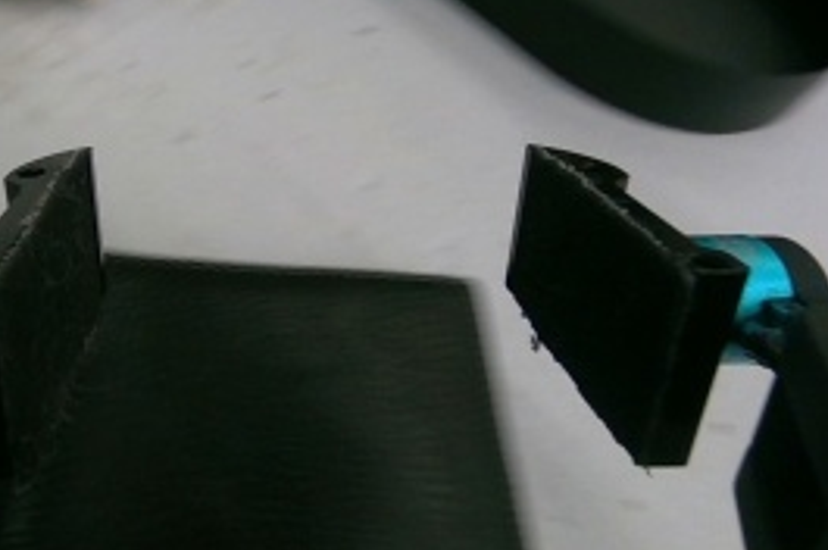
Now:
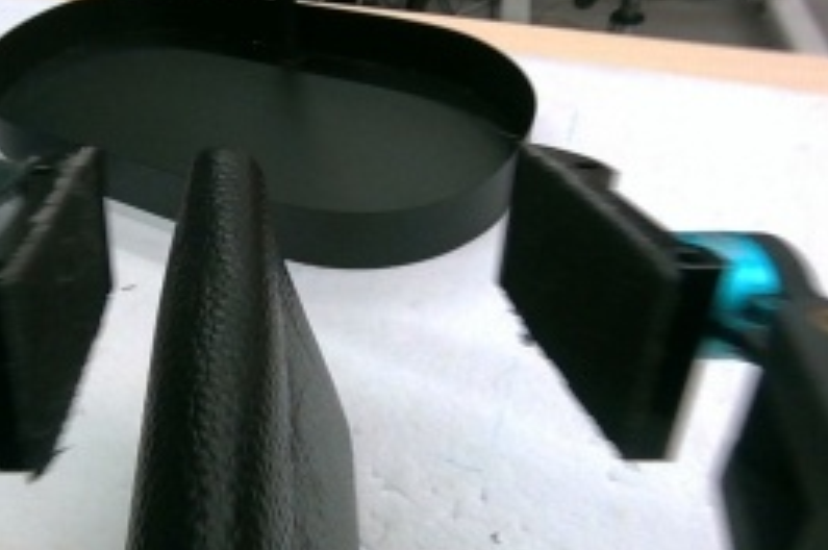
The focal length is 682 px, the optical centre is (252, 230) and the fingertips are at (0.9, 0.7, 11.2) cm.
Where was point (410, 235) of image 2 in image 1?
[693, 100]
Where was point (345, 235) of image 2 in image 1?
[628, 71]
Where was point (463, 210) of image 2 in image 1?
[732, 100]
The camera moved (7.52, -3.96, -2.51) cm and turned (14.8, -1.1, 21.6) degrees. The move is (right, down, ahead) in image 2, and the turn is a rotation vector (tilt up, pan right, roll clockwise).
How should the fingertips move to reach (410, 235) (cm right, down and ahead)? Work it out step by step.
In image 1: (693, 100)
Lens distortion: small
Without the rotation = (693, 100) rotated by (-14.8, 1.1, -21.6) degrees = (647, 123)
Disparity in x = 647 - 410 = 237 px
Pixels from centre = 647 - 252 = 395 px
Depth = (focal length × move right - pixels from centre × move ahead) / disparity = (682 × 7.52 - 395 × (-2.51)) / 237 = (5128.64 - (-991.45)) / 237 = 6120.09 / 237 = 25.8 cm
Right of the camera = (x - centre x) × depth / focal length = (410 - 252) × 25.8 / 682 = 6.0 cm
Down from the camera = (y - centre y) × depth / focal length = (235 - 230) × 25.8 / 682 = 0.2 cm
From the fingertips = (right, down, depth) - fingertips = (6.0, 0.2, 25.8) - (0.9, 0.7, 11.2) = (5.1, -0.5, 14.6) cm
Between the fingers? no
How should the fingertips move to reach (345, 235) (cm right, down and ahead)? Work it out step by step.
In image 1: (628, 71)
Lens distortion: small
Without the rotation = (628, 71) rotated by (-14.8, 1.1, -21.6) degrees = (576, 122)
Disparity in x = 576 - 345 = 231 px
Pixels from centre = 576 - 252 = 324 px
Depth = (focal length × move right - pixels from centre × move ahead) / disparity = (682 × 7.52 - 324 × (-2.51)) / 231 = (5128.64 - (-813.24)) / 231 = 5941.88 / 231 = 25.7 cm
Right of the camera = (x - centre x) × depth / focal length = (345 - 252) × 25.7 / 682 = 3.5 cm
Down from the camera = (y - centre y) × depth / focal length = (235 - 230) × 25.7 / 682 = 0.2 cm
From the fingertips = (right, down, depth) - fingertips = (3.5, 0.2, 25.7) - (0.9, 0.7, 11.2) = (2.6, -0.5, 14.5) cm
Between the fingers? no
